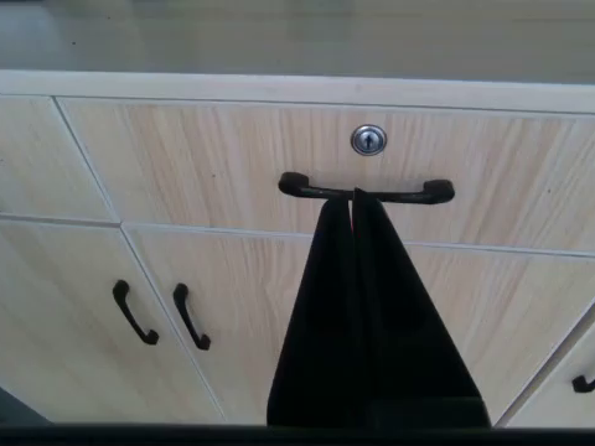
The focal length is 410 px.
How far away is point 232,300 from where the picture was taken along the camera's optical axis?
0.369m

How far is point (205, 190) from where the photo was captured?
0.278m

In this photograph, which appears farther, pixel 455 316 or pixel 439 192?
pixel 455 316

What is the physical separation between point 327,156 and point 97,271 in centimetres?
24.1

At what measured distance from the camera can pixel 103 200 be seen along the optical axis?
29.8cm

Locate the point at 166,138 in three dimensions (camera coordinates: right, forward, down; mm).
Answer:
(-80, 254, -53)

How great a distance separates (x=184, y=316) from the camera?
1.273 ft

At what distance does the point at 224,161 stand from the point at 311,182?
57 millimetres

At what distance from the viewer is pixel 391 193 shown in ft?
0.837

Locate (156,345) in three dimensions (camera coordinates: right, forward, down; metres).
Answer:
(-0.152, 0.447, 0.133)

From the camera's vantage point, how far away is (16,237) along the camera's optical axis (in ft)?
1.135

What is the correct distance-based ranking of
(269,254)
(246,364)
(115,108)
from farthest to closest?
(246,364) > (269,254) > (115,108)

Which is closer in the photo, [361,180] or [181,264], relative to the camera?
[361,180]

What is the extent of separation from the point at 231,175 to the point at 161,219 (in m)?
0.074

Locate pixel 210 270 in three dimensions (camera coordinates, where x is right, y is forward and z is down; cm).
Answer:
(-7.2, 34.1, 4.0)

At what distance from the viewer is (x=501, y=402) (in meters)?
0.469

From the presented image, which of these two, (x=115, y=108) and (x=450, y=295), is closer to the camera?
(x=115, y=108)

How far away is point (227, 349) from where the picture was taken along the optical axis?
0.442 metres

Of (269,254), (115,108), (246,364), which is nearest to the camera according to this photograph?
(115,108)

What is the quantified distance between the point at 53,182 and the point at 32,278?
0.474ft

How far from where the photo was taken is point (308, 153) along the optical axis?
0.813ft

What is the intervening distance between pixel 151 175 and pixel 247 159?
6.9cm

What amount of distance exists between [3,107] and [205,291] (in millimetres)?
198
